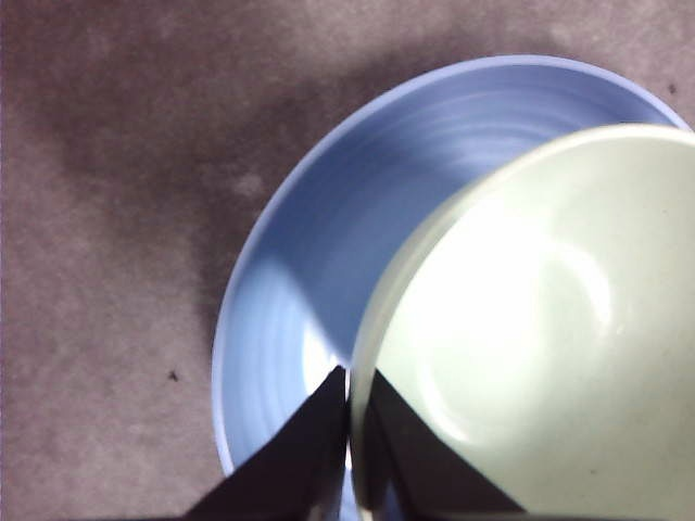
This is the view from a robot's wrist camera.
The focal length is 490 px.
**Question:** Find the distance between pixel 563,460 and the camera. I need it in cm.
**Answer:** Pixel 563,460 sits about 17 cm away.

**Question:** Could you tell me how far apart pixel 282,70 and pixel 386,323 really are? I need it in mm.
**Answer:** That's roughly 103 mm.

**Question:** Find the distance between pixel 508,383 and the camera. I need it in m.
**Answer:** 0.17 m or so.

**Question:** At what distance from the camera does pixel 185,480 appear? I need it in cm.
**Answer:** Maybe 18 cm.

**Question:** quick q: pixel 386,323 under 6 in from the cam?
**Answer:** yep

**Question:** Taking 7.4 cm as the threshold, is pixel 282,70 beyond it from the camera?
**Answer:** yep

